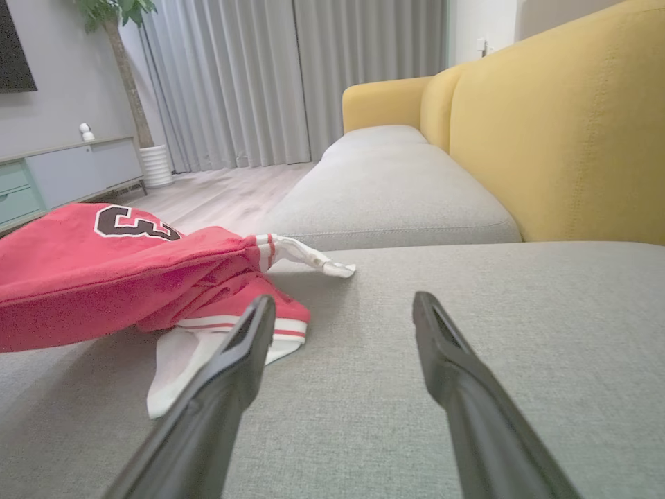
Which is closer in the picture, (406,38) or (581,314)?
(581,314)

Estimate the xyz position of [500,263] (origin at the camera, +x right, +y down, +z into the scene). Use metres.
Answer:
(0.196, 0.016, 0.394)

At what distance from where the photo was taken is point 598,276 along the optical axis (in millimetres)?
348

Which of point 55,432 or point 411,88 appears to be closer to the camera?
point 55,432

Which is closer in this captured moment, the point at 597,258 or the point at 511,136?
the point at 597,258

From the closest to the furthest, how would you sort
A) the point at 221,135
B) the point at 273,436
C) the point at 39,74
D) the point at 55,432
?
1. the point at 273,436
2. the point at 55,432
3. the point at 39,74
4. the point at 221,135

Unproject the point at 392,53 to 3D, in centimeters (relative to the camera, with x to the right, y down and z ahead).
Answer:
(59.0, -192.5, 348.1)

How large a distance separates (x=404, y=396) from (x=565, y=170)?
0.529 meters

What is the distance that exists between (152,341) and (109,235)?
105mm

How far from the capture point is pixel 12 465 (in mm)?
209

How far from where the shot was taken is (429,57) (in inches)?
135.92

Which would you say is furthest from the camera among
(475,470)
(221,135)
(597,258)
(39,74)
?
(221,135)

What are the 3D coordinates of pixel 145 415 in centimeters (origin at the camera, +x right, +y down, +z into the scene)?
(-13.3, 11.8, 23.3)

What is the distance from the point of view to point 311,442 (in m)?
0.201

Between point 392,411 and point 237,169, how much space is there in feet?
13.508

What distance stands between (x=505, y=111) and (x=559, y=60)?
9.63 inches

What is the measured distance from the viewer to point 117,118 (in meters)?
3.297

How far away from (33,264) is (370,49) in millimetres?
3823

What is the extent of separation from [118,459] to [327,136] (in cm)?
389.0

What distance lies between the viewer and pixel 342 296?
13.62 inches

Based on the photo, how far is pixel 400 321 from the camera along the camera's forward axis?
29.8 centimetres

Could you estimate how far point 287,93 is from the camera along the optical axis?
147.21 inches

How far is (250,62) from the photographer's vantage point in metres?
3.661
